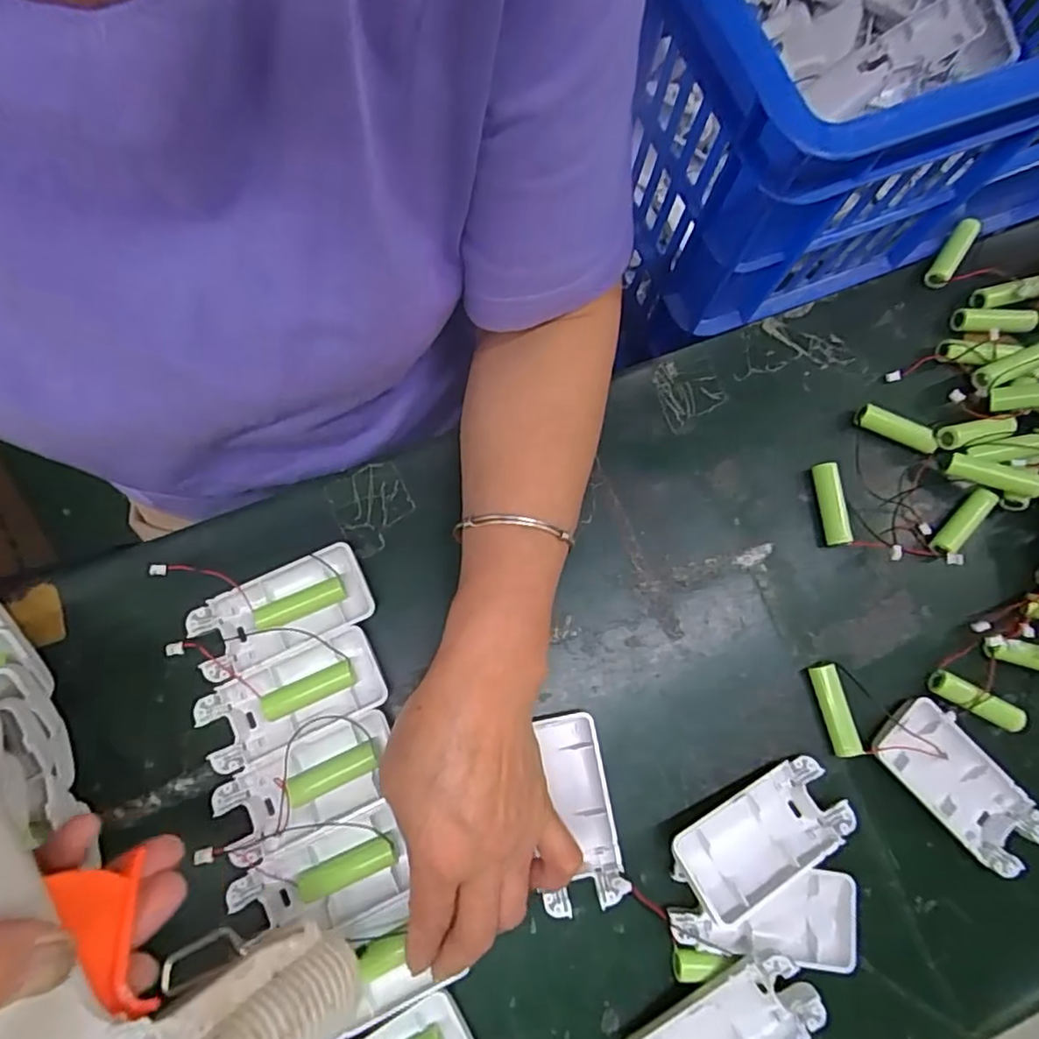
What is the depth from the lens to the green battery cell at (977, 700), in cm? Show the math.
Opposite edges: (929, 677), (1026, 726)
Actual size across the line of sight ≈ 6.1 cm
Size in pixels = √((1026 - 929)² + (726 - 677)²) = 109 px
Focal length ≈ 610 px
Distance from the camera = focal length × actual size / size in pixels = 610 × 6.1 / 109 = 34.1 cm
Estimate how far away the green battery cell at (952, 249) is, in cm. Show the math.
Opposite edges: (975, 218), (931, 289)
Actual size across the line of sight ≈ 5.5 cm
Size in pixels = √((975 - 931)² + (289 - 218)²) = 84 px
Distance from the camera = focal length × actual size / size in pixels = 610 × 5.5 / 84 = 39.9 cm
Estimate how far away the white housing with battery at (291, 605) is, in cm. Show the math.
Opposite edges: (188, 637), (359, 563)
Actual size across the line of sight ≈ 10.1 cm
Size in pixels = √((359 - 188)² + (637 - 563)²) = 186 px
Distance from the camera = focal length × actual size / size in pixels = 610 × 10.1 / 186 = 33.1 cm
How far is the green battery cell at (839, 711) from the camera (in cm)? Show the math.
Opposite edges: (819, 665), (851, 758)
Actual size across the line of sight ≈ 5.5 cm
Size in pixels = √((851 - 819)² + (758 - 665)²) = 98 px
Distance from the camera = focal length × actual size / size in pixels = 610 × 5.5 / 98 = 34.2 cm
